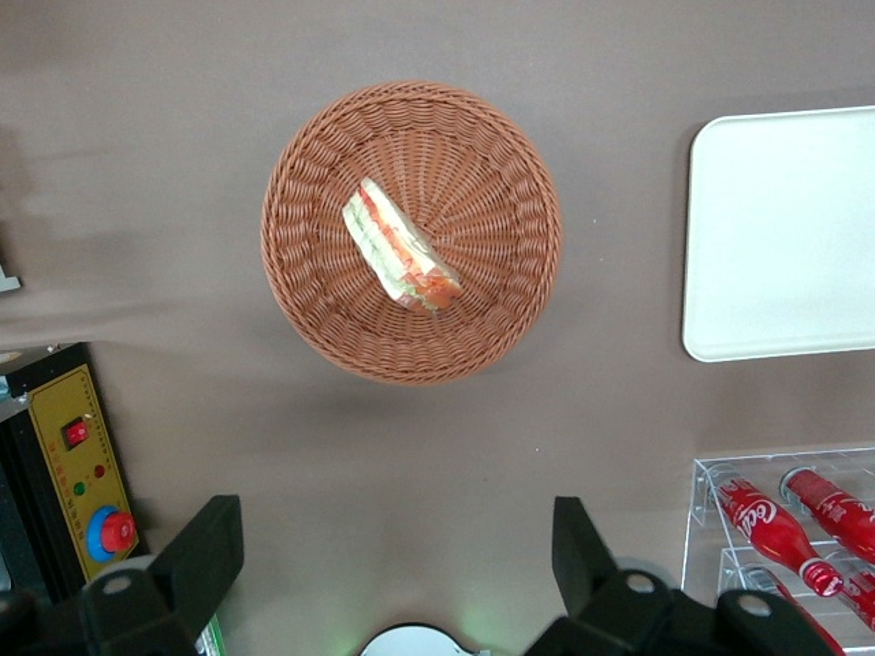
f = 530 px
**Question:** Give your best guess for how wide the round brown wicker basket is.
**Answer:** The true width of the round brown wicker basket is 0.291m.

